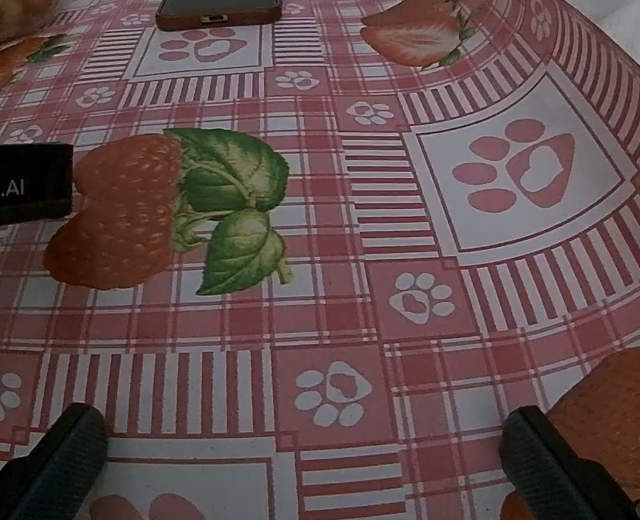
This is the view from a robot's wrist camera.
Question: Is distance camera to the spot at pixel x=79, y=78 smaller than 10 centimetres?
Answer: no

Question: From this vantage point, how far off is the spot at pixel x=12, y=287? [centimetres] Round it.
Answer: approximately 13 centimetres

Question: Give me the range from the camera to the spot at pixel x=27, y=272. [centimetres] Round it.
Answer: approximately 14 centimetres

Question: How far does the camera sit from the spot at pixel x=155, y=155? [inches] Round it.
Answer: approximately 7 inches

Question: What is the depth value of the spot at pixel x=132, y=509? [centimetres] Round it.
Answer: approximately 10 centimetres

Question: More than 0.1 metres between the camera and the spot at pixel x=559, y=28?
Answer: yes

